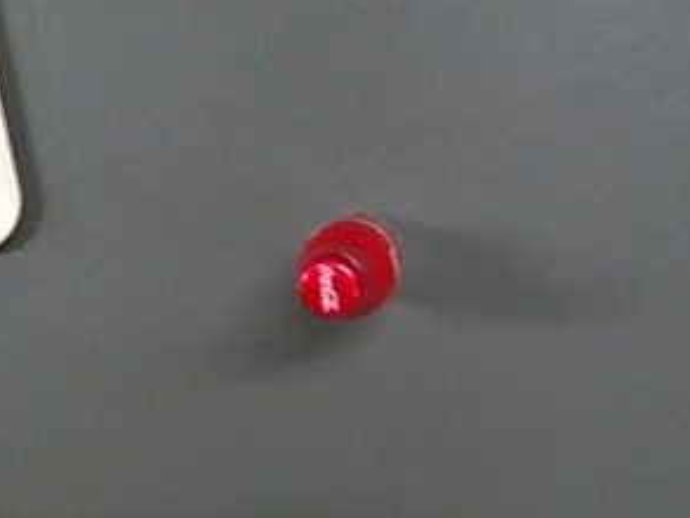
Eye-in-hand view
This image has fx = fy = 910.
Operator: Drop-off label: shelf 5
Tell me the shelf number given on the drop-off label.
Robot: The drop-off label gives shelf 5.
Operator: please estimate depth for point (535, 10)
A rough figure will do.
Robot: Looks like 0.56 m.
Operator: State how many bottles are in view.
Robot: One bottle
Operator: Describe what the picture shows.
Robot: A red Coca-Cola bottle is seen from above on a plain gray surface, with the rounded corner of a white object at the left edge.
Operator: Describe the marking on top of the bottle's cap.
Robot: White cursive lettering
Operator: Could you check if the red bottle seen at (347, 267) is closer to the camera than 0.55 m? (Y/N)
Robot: Y
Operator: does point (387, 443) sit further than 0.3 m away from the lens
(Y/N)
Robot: Y
